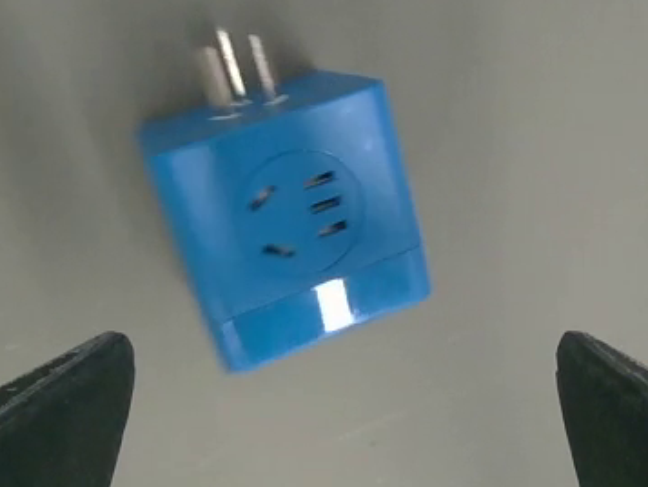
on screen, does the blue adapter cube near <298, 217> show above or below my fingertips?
above
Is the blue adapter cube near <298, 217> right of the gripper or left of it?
left
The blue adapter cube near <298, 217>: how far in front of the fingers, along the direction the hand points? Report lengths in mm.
36
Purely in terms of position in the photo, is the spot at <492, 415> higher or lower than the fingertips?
lower
